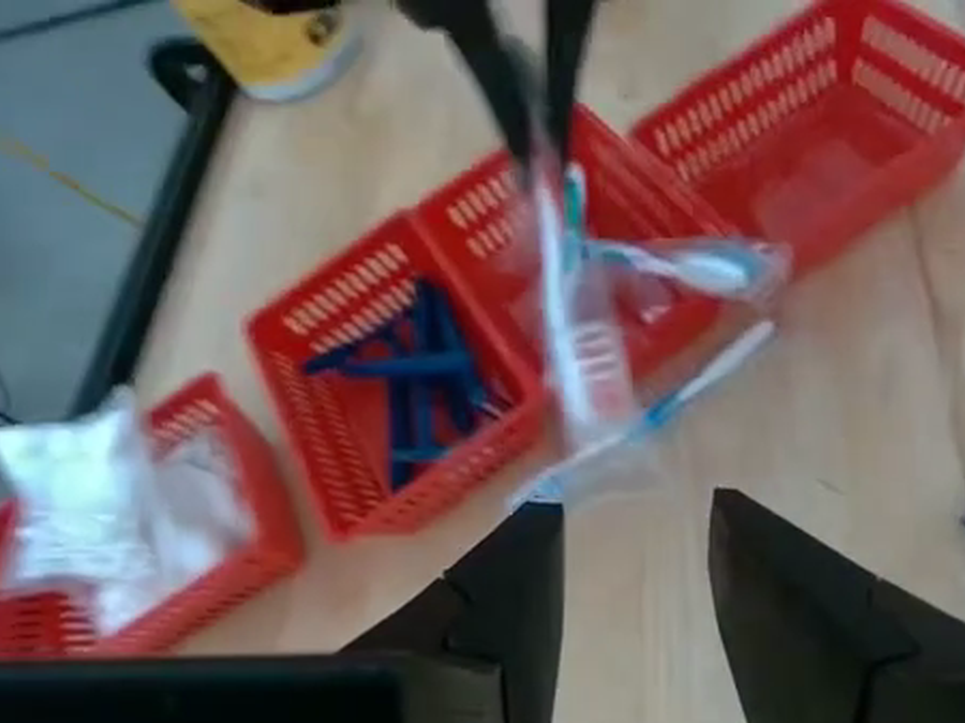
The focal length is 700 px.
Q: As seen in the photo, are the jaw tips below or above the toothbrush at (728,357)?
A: below
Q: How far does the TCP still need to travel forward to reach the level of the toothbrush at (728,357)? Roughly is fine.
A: 24 cm
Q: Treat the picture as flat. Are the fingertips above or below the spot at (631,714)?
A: above
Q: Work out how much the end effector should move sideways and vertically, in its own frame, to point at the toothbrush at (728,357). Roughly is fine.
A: 7 cm to the right; 5 cm down
